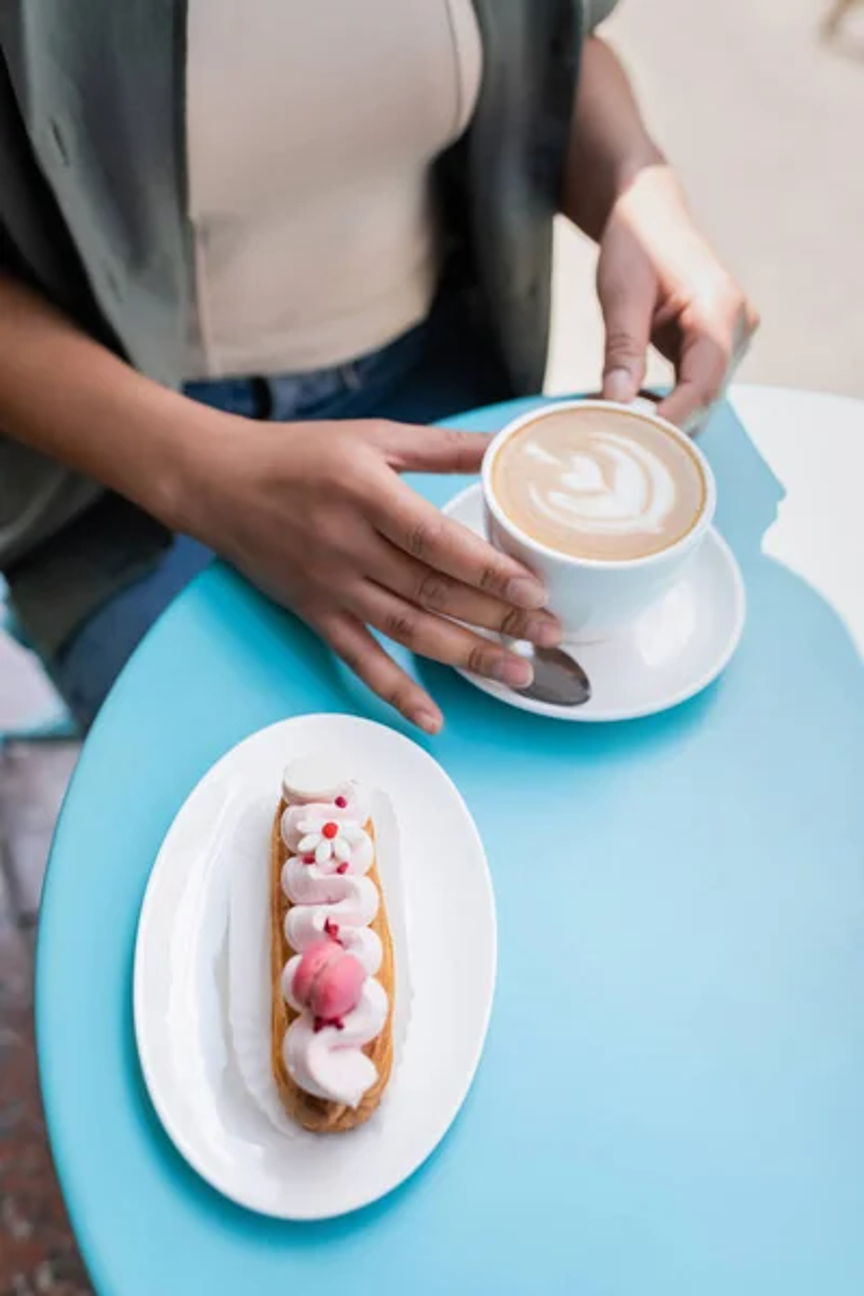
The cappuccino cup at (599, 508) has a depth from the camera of 71.4 centimeters.
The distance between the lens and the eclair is 64.0 centimeters.
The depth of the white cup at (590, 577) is 68.4 centimeters.
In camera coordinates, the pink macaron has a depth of 63.1 centimeters.
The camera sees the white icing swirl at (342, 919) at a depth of 65.9 centimeters.
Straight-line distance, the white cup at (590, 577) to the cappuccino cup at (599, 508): 4.2 centimeters.
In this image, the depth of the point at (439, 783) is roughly 71.1 centimeters.
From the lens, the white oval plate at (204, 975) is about 67.4 centimeters away.
